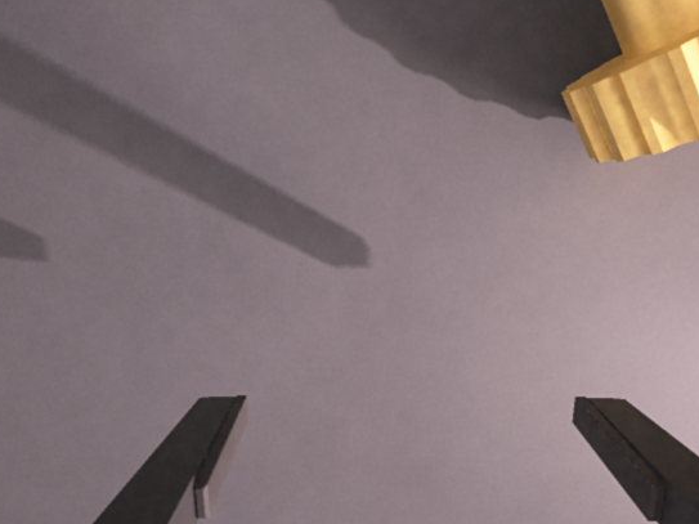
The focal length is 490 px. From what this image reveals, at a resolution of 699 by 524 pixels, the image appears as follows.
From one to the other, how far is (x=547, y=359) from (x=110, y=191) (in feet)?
0.362

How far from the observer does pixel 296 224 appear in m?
0.112

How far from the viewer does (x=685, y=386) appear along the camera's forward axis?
0.118m

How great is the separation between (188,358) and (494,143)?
8.8 cm

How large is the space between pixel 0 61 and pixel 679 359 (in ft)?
0.554

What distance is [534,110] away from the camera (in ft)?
0.342

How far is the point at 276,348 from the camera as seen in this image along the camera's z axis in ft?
0.393

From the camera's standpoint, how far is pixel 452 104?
10.5 cm

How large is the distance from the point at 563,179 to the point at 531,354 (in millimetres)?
42

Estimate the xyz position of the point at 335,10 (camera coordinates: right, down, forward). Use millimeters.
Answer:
(-3, -52, 101)

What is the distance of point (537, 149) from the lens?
10.6cm

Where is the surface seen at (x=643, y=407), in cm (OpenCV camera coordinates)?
(7.2, 3.6, 12.0)

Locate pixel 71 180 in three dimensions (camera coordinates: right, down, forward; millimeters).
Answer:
(-64, -19, 112)

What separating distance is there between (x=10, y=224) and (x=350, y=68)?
87 mm

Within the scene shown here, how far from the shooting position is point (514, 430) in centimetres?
12.3

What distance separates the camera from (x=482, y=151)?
0.350 ft

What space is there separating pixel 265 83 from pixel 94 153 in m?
0.042

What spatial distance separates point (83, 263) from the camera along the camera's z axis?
0.382 feet
